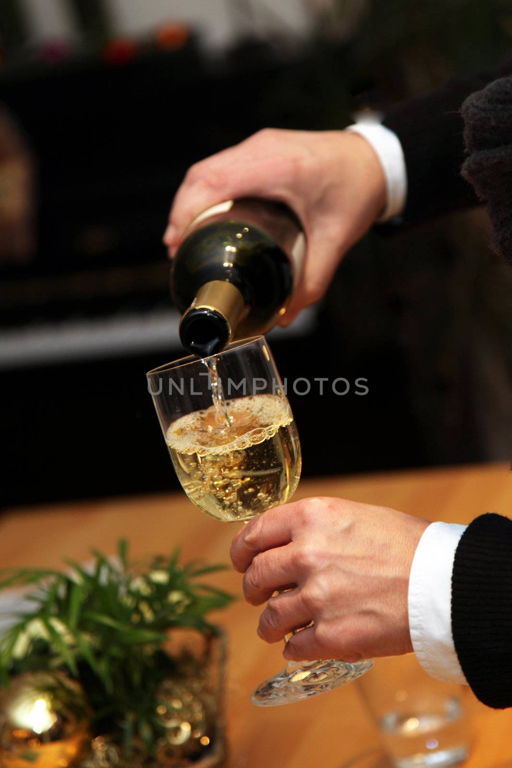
Operator: i wonder if the wine glass at 239,465 is wider than 100 millimeters
Return a boolean.
Robot: False
Operator: Which is further into the scene, the white shirt cuff at 434,602 or the wine bottle at 235,272?
Robot: I'd go with the wine bottle.
Operator: check: width of the wine bottle at 235,272 < 99 millimeters? Return a boolean.
Robot: True
